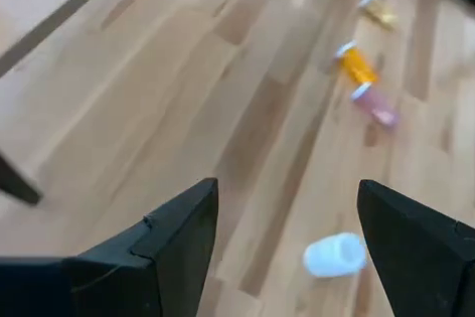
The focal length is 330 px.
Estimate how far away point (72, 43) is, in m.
0.334
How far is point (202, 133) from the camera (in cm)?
33.4
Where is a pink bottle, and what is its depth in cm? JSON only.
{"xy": [366, 97], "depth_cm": 42.6}
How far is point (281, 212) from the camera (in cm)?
32.2
